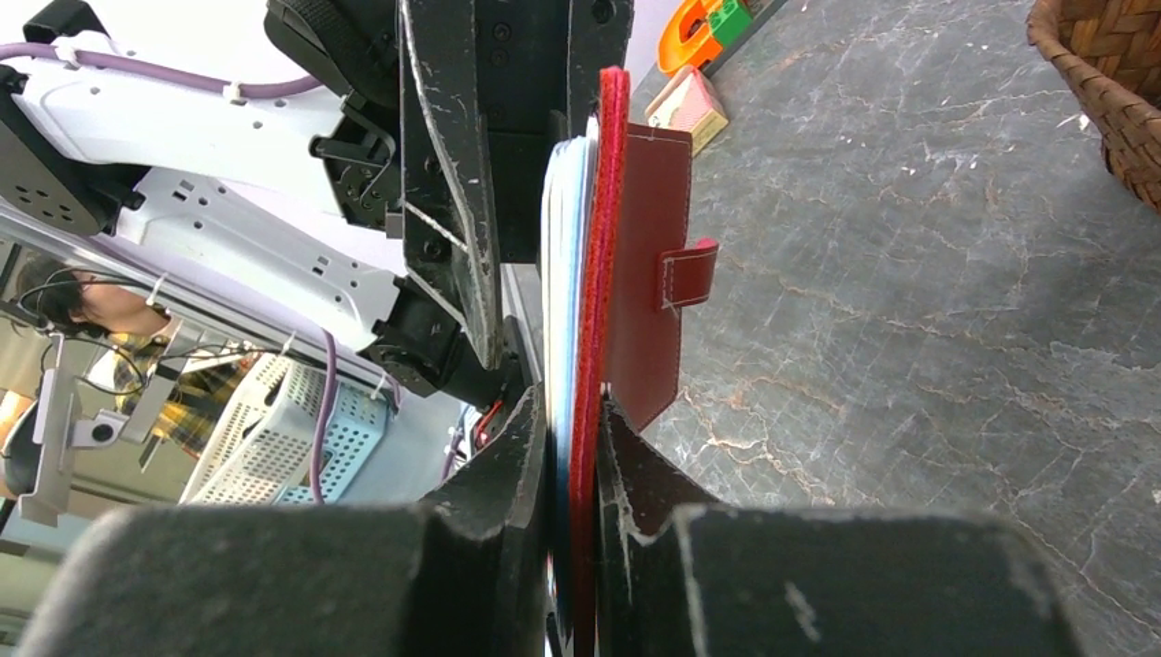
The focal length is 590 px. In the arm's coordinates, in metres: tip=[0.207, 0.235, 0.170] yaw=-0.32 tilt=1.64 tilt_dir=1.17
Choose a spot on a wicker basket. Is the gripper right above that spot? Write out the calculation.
Wicker basket: pixel (1094, 34)
Going straight down, the gripper lands at: (904, 572)
Offset right in the picture ≈ 0.151 m
Offset up in the picture ≈ 0.121 m
Picture right, in the arm's axes = (cos(yaw), sin(yaw)) = (cos(-0.32), sin(-0.32)) = (0.949, -0.315)
Picture up, in the arm's axes = (-sin(yaw), cos(yaw)) = (0.315, 0.949)
Move = offset right * picture right + offset up * picture up = 0.151 * (0.949, -0.315) + 0.121 * (0.315, 0.949) = (0.181, 0.067) m
Goal = tip + move = (0.207, 0.235) + (0.181, 0.067) = (0.388, 0.302) m
Length of the move = sqrt(0.181^2 + 0.067^2) = 0.193 m
Lined up (within 0.02 m)? 0.193 >= 0.02, so no
